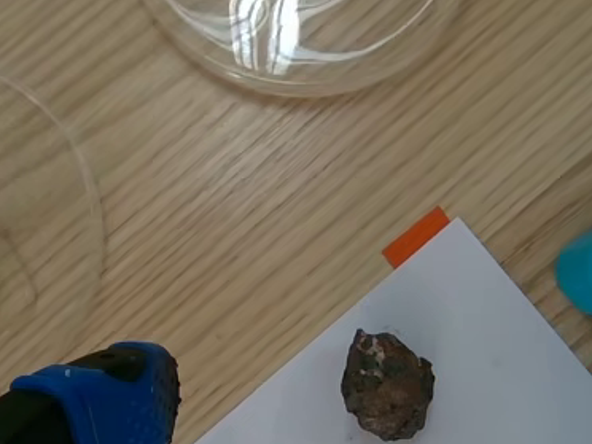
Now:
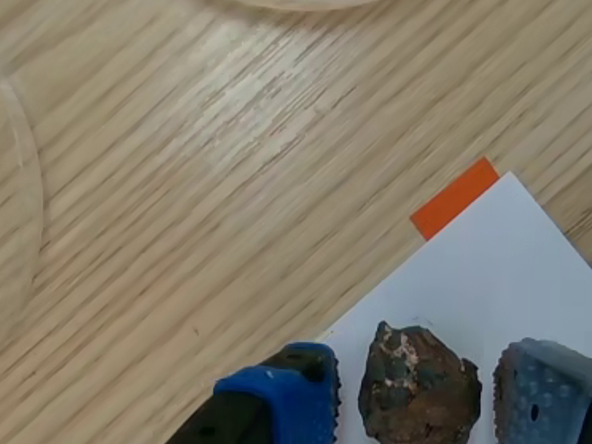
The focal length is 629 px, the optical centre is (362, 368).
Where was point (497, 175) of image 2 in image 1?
[448, 220]
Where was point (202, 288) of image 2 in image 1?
[223, 304]
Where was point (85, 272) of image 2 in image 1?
[134, 292]
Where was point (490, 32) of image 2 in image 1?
[443, 113]
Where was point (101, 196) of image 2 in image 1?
[147, 234]
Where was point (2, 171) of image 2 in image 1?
[73, 215]
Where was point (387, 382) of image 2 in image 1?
[362, 372]
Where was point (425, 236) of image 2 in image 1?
[393, 265]
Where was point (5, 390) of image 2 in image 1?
hidden
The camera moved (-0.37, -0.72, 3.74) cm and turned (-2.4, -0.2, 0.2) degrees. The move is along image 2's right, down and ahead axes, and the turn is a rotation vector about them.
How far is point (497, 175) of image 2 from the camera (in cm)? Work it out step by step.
In image 1: (448, 220)
Lens distortion: small
Without the rotation = (448, 220) rotated by (2.4, 0.2, -0.2) degrees = (451, 192)
Parallax in x = 451 - 497 = -46 px
Pixels from centre = 451 - 362 = 89 px
Depth = (focal length * move right - pixels from centre * move ahead) / parallax = (629 * (-0.37) - 89 * 3.74) / (-46) = (-232.73 - 332.86) / (-46) = -565.59 / (-46) = 12.3 cm
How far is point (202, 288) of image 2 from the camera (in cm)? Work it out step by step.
In image 1: (223, 304)
Lens distortion: small
Without the rotation = (223, 304) rotated by (2.4, 0.2, -0.2) degrees = (224, 278)
Parallax in x = 224 - 202 = 22 px
Pixels from centre = 224 - 362 = -138 px
Depth = (focal length * move right - pixels from centre * move ahead) / parallax = (629 * (-0.37) - (-138) * 3.74) / 22 = (-232.73 - (-516.12)) / 22 = 283.39 / 22 = 12.9 cm
